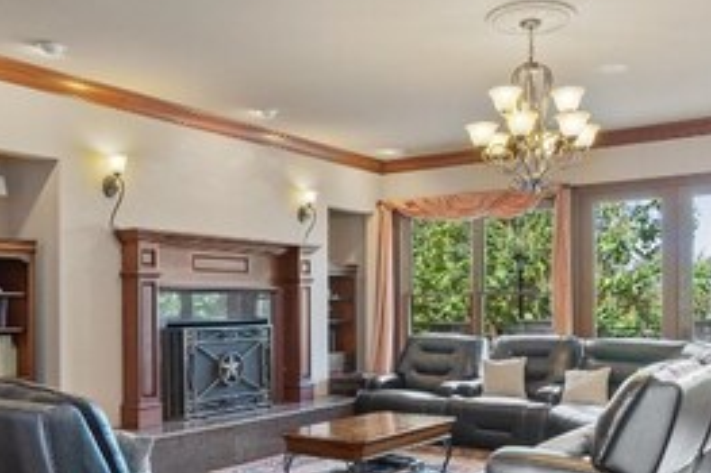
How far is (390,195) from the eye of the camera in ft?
29.9

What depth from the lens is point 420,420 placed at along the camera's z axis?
553cm

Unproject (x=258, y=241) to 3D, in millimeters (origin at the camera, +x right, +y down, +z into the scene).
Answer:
(-869, 71, 7387)

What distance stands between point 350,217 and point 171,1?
15.9 feet

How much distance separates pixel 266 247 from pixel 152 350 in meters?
1.66

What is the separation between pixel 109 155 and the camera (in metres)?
6.26

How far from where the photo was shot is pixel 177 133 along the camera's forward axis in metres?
6.84

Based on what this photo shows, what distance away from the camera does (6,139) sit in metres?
5.65

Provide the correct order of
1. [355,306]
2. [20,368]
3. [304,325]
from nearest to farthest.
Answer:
1. [20,368]
2. [304,325]
3. [355,306]

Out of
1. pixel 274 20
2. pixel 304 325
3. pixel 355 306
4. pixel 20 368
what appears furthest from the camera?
pixel 355 306

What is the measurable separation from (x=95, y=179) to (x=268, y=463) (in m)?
2.54

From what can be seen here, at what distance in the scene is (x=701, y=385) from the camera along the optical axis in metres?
3.69

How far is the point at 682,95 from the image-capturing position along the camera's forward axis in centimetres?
645

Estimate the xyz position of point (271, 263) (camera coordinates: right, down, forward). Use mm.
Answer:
(-787, 278, 7753)

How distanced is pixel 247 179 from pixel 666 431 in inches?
189

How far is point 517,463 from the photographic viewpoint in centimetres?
368

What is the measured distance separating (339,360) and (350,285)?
86 cm

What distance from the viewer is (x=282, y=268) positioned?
7804mm

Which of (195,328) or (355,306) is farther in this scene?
(355,306)

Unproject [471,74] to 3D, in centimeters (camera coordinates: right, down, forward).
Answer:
(82, -111, 585)

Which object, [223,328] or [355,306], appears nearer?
[223,328]

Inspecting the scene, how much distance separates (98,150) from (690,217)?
16.4ft
